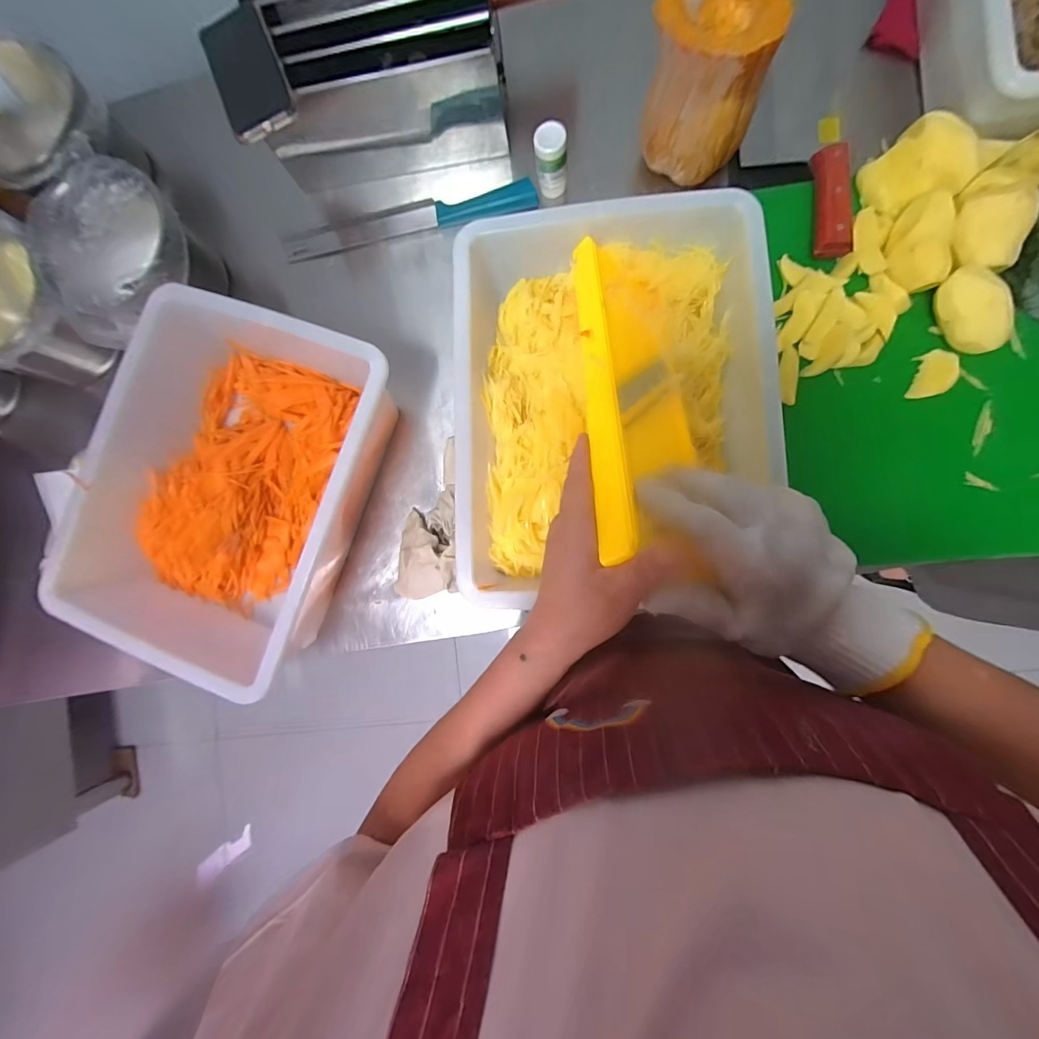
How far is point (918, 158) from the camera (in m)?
0.416
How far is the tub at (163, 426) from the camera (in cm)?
48.7
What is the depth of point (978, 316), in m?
0.403
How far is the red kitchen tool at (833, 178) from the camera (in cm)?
45.9
